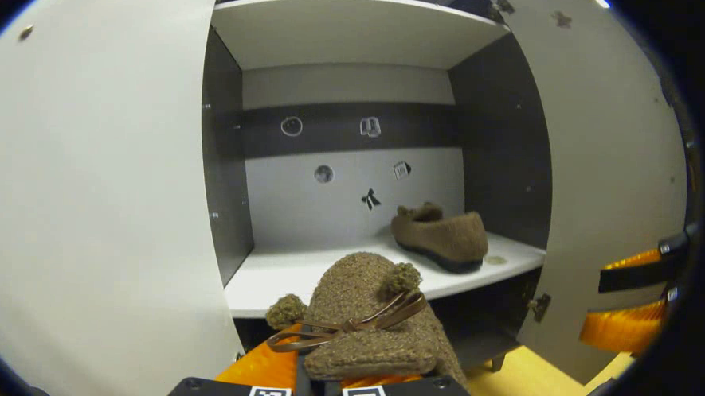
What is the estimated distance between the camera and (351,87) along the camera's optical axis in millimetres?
505

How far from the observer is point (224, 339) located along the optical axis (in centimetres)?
20.2

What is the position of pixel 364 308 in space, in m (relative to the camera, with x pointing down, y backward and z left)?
(0.068, -0.127, -0.008)

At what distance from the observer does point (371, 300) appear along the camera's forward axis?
132 mm

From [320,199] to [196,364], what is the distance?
421 mm

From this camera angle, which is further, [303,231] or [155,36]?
[303,231]

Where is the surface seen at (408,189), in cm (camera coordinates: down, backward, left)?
(-2.1, -55.1, -12.3)

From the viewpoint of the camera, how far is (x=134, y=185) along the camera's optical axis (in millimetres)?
113

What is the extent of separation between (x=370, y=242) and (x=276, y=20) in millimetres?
494

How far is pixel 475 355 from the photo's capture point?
12.83 inches

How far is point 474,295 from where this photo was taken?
0.520 meters

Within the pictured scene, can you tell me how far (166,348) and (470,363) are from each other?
43.6 centimetres

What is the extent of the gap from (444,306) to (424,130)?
453mm

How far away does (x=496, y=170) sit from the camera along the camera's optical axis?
17.66 inches

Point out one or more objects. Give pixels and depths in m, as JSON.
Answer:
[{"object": "brown fuzzy shoe", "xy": [358, 309], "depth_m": 0.127}]

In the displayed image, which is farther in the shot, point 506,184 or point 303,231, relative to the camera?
point 303,231

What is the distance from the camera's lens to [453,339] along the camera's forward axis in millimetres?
386

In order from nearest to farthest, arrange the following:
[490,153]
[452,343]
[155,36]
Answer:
[155,36], [452,343], [490,153]
